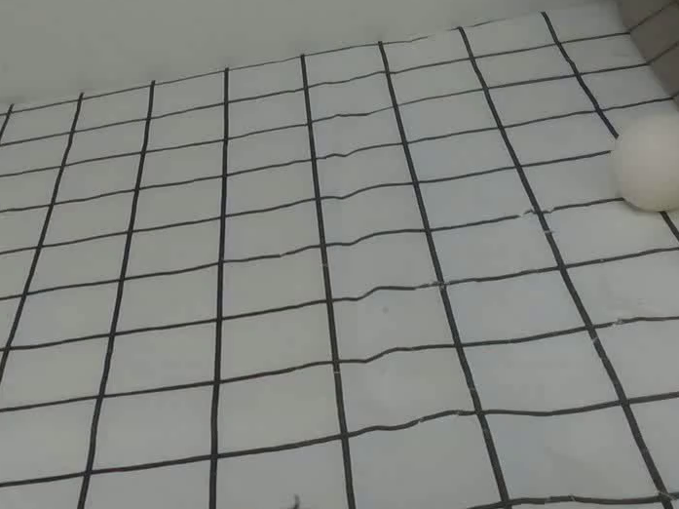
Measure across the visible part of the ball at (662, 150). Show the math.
True size: about 3.9 cm
Endpoints: (657, 114), (671, 208)
Size in pixels = sqrt((671 - 657)^2 + (208 - 114)^2) = 95 px
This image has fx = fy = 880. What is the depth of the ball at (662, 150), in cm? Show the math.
Depth = focal length * true size / size in pixels = 880 * 3.9 / 95 = 36.1 cm
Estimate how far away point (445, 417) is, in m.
0.313
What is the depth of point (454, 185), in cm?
41.7
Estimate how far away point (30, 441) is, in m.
0.345
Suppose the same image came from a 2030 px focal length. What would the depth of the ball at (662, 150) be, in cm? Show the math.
Depth = focal length * true size / size in pixels = 2030 * 3.9 / 95 = 83.3 cm
